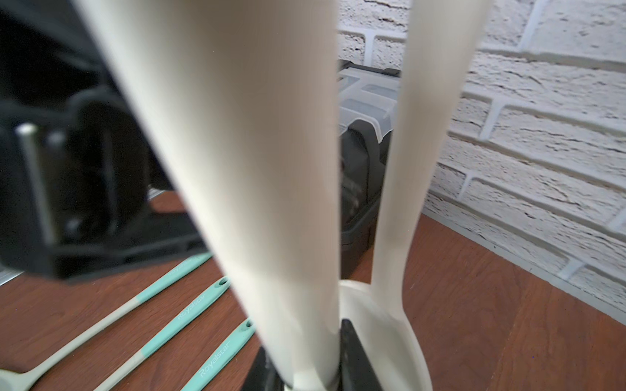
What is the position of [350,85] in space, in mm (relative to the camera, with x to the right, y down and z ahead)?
(40, -112, 270)

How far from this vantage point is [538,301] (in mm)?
280

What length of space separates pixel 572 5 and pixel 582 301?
27.8 centimetres

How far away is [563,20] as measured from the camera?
0.209 meters

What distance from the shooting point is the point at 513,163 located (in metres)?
0.290

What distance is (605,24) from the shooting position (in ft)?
0.642

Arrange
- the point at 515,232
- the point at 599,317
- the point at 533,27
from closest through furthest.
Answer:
the point at 533,27, the point at 599,317, the point at 515,232

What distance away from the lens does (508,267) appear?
1.012ft

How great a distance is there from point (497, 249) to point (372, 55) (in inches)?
12.23

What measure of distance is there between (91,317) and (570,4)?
0.572 meters

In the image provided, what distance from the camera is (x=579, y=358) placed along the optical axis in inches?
9.54

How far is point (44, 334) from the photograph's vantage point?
30.1 centimetres

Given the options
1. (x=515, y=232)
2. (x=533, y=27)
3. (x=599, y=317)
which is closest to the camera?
(x=533, y=27)

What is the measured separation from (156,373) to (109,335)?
0.275ft

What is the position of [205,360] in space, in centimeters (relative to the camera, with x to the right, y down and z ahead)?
(-11.4, 16.3, 26.6)

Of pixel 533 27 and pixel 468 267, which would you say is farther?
pixel 468 267

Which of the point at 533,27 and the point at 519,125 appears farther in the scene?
the point at 519,125

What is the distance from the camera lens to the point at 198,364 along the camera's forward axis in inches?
10.38

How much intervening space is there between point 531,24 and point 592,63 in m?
0.057

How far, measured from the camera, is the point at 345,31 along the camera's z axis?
0.359 metres

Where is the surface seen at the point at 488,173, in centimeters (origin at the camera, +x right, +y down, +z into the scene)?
(22.3, -2.6, 31.5)

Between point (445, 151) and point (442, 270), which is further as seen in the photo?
point (445, 151)

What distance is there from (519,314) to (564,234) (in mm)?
105
